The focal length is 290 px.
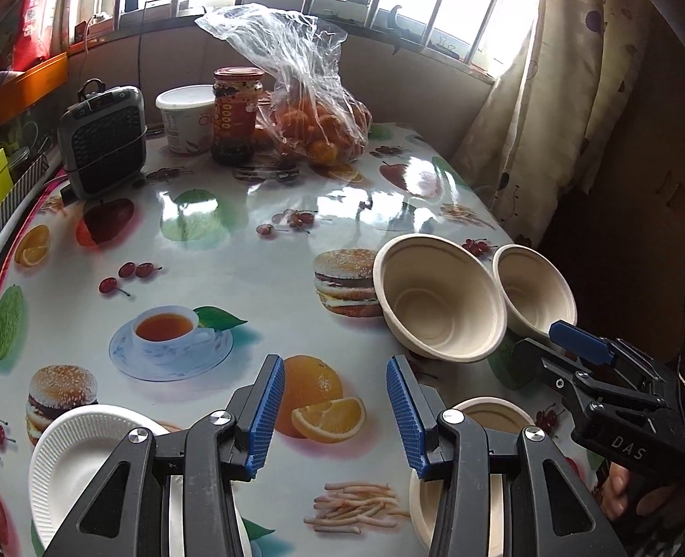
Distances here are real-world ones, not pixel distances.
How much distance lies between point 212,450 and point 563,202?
112.5 centimetres

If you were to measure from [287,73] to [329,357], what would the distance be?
15.24 inches

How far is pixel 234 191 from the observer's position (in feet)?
1.056

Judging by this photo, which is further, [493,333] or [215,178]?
[215,178]

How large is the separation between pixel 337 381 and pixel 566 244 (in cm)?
97.7

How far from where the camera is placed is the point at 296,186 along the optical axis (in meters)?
0.355

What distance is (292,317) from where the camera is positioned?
9.35 inches

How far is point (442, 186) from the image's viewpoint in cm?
44.4

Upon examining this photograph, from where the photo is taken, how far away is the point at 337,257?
294 millimetres

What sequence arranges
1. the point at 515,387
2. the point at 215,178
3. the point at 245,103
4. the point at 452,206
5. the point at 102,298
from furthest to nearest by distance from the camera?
the point at 452,206 → the point at 215,178 → the point at 245,103 → the point at 515,387 → the point at 102,298

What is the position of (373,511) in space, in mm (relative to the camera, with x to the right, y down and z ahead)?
(24, 165, 153)

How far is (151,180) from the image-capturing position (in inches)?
11.95

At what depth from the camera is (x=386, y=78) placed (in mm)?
538

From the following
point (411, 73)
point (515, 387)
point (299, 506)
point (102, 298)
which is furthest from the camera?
point (411, 73)

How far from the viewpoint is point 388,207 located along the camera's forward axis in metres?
0.374

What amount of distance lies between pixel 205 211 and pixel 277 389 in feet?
0.837

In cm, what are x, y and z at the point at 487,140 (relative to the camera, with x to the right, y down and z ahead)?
(38.2, -36.4, 61.8)

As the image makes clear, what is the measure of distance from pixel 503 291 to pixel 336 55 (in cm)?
44.0

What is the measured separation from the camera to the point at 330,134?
37.8 centimetres

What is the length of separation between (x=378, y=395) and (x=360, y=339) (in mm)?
51

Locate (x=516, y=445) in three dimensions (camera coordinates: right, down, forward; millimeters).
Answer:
(52, 48, 62)

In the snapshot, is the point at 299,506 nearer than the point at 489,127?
Yes

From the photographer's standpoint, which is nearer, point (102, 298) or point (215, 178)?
point (102, 298)
